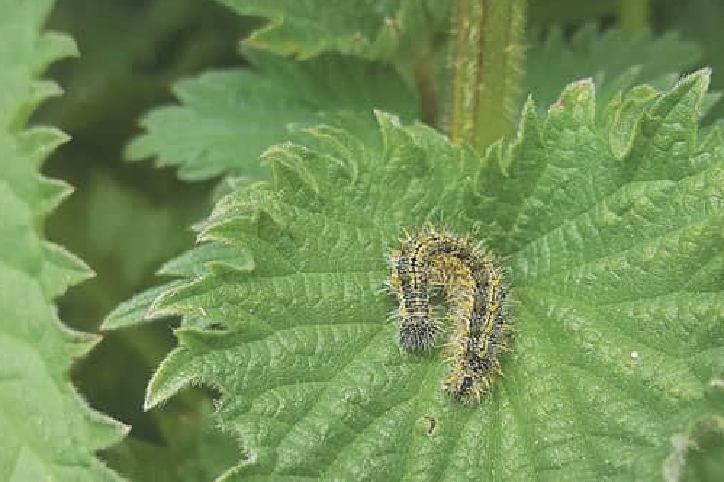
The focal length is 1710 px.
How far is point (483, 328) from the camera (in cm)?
12.7
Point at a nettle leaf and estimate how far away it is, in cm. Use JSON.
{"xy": [363, 87], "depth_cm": 14.9}
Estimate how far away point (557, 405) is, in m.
0.12
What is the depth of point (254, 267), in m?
0.12
